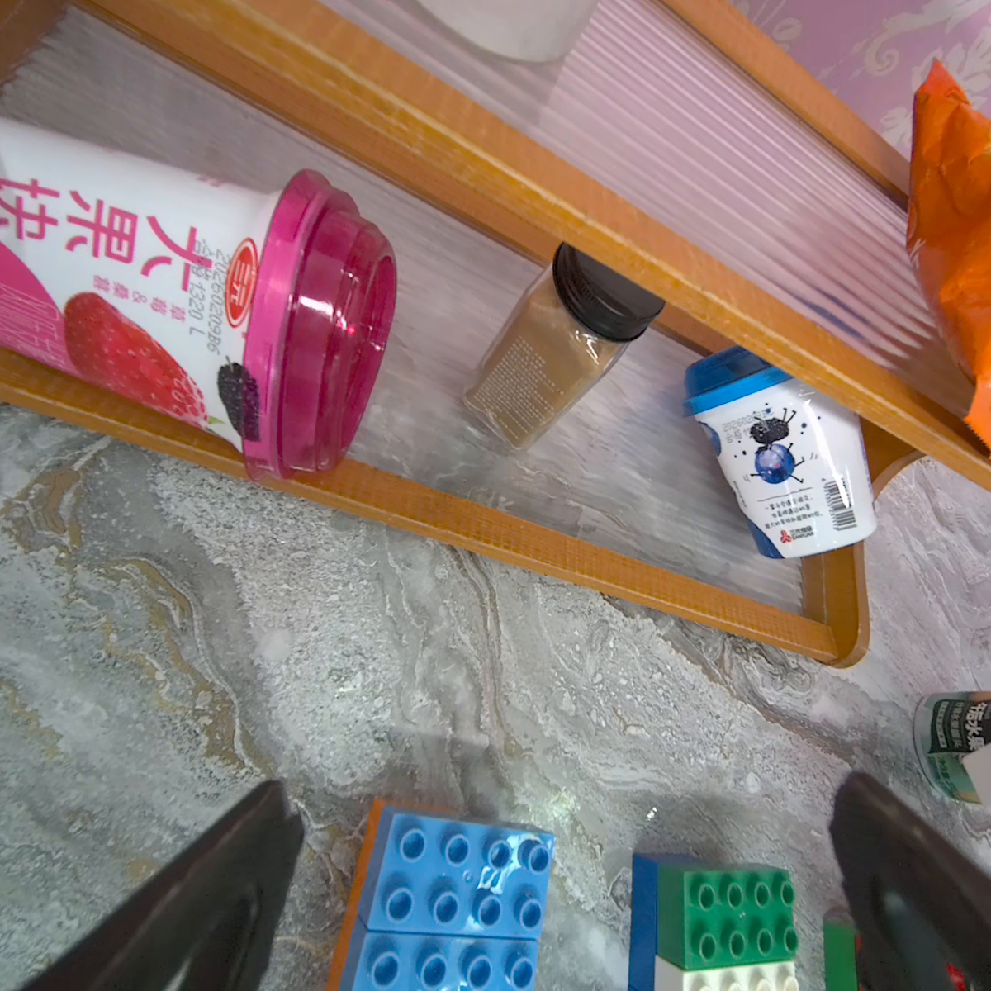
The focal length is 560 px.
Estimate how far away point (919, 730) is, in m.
0.388
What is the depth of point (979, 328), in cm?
18.8
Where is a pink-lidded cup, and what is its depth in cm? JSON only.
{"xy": [212, 297], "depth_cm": 16.0}
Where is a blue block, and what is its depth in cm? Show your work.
Pixel: (460, 879)
Edge pixels: (369, 867), (546, 895)
Size in the image = √((546 − 369)² + (895 − 867)²) = 179 px
Actual size ≈ 6.5 cm
Depth = focal length × actual size ÷ size in the image = 560 × 6.5 ÷ 179 = 20.3 cm
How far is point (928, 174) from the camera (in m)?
0.227
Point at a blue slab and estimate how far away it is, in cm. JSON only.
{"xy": [647, 861], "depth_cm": 25.9}
